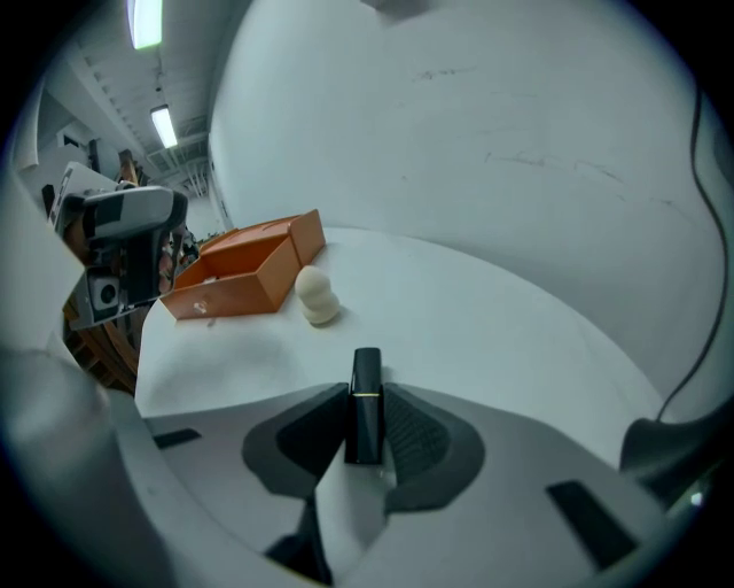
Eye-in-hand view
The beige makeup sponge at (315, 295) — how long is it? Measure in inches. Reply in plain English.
The actual length of the beige makeup sponge at (315, 295) is close to 2.3 inches.
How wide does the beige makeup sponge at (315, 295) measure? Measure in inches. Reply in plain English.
A grasp on the beige makeup sponge at (315, 295) requires a jaw opening of about 1.2 inches.
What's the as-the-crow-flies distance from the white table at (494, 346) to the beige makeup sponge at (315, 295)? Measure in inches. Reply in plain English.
A string stretched from the white table at (494, 346) to the beige makeup sponge at (315, 295) would measure 6.7 inches.
